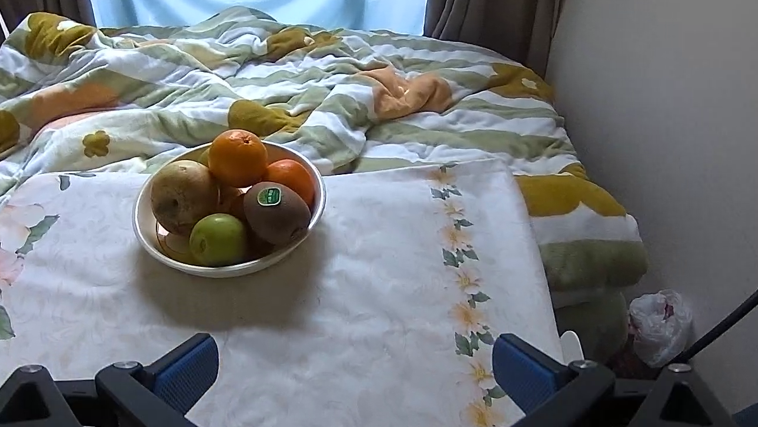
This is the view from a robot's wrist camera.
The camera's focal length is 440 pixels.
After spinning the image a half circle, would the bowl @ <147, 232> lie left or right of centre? right
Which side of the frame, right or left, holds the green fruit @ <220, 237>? left
